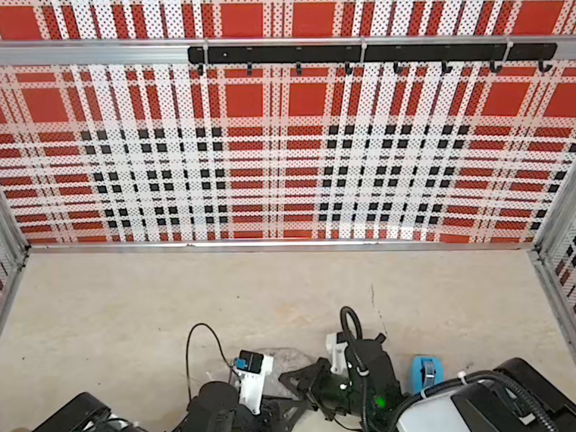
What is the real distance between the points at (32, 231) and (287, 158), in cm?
59.4
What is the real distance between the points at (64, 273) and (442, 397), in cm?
88.4
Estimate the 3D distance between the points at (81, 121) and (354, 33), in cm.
51.8
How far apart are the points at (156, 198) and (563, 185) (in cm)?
85.6
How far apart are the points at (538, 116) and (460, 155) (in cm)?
15.1
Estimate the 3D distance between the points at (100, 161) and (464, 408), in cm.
85.7
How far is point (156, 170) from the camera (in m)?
1.15
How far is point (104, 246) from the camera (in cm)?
129.5
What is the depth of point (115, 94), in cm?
99.6
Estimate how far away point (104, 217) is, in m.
1.24
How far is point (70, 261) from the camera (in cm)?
124.8
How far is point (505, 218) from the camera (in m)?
1.24
